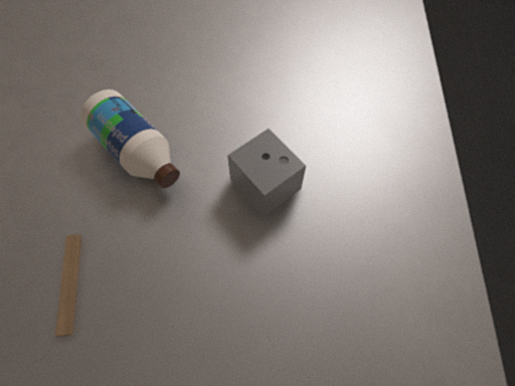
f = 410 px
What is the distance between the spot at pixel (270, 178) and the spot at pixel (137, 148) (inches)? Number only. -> 6.4
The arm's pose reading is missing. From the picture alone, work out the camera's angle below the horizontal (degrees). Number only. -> 63
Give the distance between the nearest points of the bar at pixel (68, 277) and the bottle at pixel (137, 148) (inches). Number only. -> 3.6
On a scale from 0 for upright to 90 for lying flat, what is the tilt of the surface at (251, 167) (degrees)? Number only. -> 90
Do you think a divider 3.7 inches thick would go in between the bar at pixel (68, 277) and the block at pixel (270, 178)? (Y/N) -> Y
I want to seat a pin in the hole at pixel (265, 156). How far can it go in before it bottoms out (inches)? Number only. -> 0.2
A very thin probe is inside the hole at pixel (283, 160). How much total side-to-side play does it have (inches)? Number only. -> 0.5
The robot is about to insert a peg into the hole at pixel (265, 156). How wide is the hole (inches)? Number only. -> 0.4
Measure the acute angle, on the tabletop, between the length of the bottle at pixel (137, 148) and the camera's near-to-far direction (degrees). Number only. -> 44
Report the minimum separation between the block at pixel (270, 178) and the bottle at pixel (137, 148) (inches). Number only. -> 2.4
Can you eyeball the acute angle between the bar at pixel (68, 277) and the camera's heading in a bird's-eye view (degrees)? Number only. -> 7
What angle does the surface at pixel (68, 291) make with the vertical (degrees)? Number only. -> 89
